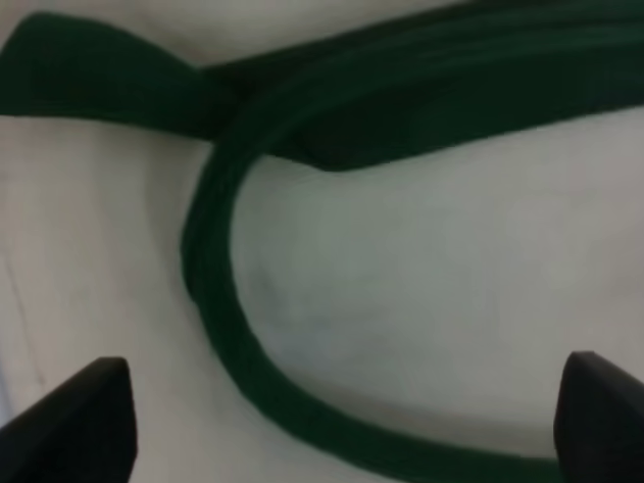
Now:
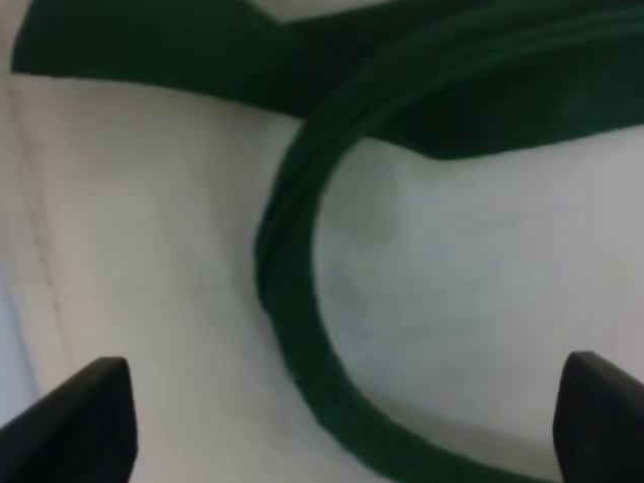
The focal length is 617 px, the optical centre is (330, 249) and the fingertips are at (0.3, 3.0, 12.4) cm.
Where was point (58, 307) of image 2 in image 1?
[23, 310]
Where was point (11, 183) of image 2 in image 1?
out of view
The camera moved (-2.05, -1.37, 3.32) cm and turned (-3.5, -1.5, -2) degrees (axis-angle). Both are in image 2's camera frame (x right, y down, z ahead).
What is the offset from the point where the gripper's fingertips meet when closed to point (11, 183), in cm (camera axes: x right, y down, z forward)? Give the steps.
In image 1: out of view, so can't triangulate
Depth ≈ 19.1 cm
Right of the camera ≈ -9.7 cm
Down from the camera ≈ -2.0 cm
Offset = (right, down, depth) - fingertips = (-9.7, -2.0, 19.1) - (0.3, 3.0, 12.4) = (-10.0, -5.0, 6.7) cm
If I closed now, would that point be between the fingertips? no
